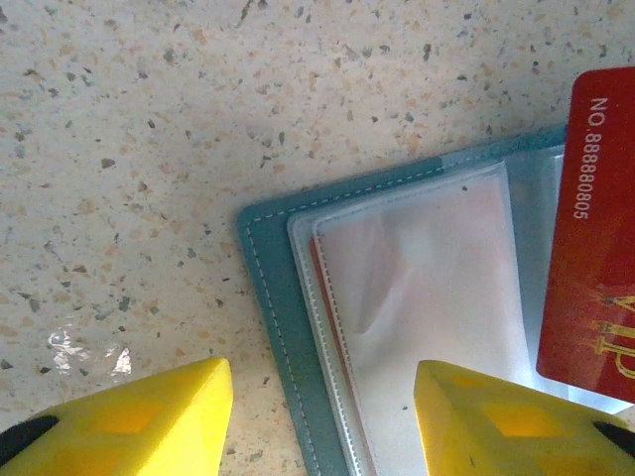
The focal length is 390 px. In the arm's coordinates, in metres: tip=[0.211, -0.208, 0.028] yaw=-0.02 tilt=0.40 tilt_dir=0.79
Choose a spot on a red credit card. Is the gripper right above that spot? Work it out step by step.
Red credit card: pixel (587, 336)
Going straight down, the gripper lands at: (305, 345)
Offset right in the image ≈ 0.072 m
Offset up in the image ≈ 0.005 m
Image right, in the arm's axes = (cos(yaw), sin(yaw)) = (cos(-0.02), sin(-0.02)) = (1.000, -0.020)
Image up, in the arm's axes = (-sin(yaw), cos(yaw)) = (0.020, 1.000)
Move = offset right × image right + offset up × image up = 0.072 × (1.000, -0.020) + 0.005 × (0.020, 1.000) = (0.072, 0.004) m
New position = tip + move = (0.211, -0.208) + (0.072, 0.004) = (0.283, -0.204) m
Length of the move = √(0.072² + 0.004²) = 0.072 m
Lined up (within 0.02 m)? 0.072 ≥ 0.02, so no
